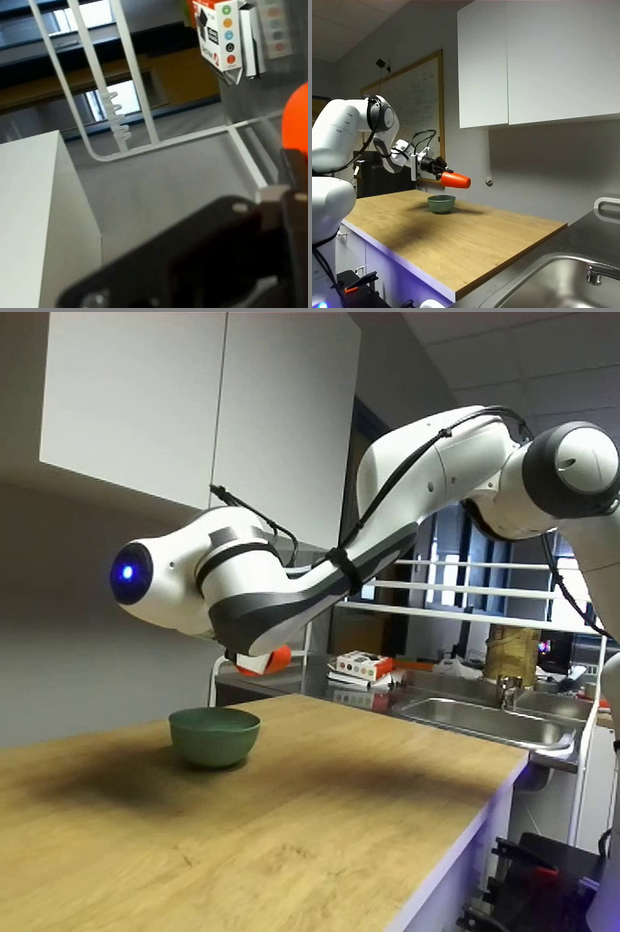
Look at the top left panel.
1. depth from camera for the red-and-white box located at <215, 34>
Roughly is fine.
About 99 centimeters
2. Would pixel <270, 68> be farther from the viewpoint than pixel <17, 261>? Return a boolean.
True
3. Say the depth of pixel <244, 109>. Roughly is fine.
About 126 centimeters
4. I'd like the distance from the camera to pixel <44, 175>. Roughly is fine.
About 89 centimeters
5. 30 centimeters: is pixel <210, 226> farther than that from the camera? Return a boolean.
False
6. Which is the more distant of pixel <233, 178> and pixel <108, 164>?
Pixel <108, 164>
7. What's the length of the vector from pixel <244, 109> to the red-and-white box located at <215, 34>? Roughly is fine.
About 33 centimeters
